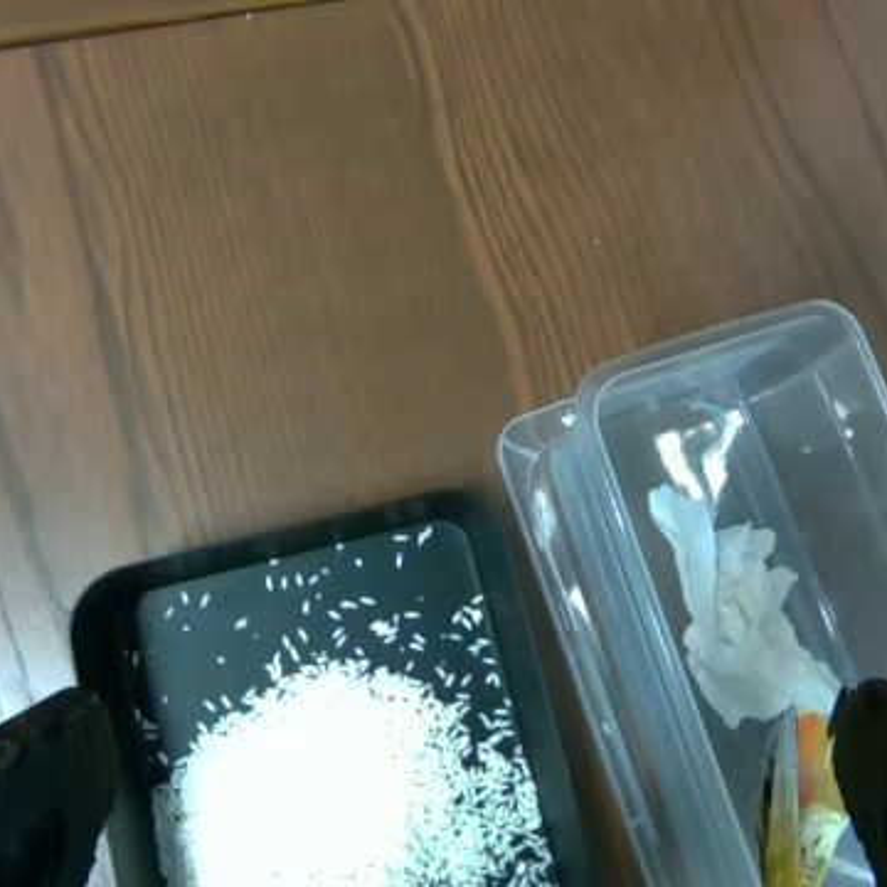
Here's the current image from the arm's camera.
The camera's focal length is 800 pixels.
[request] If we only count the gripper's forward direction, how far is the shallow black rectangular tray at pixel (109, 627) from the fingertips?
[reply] 21.4 centimeters
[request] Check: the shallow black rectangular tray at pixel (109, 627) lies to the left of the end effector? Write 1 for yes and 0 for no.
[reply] 1
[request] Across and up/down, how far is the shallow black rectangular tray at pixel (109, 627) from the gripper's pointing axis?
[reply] 16.1 centimeters to the left, 15.8 centimeters down
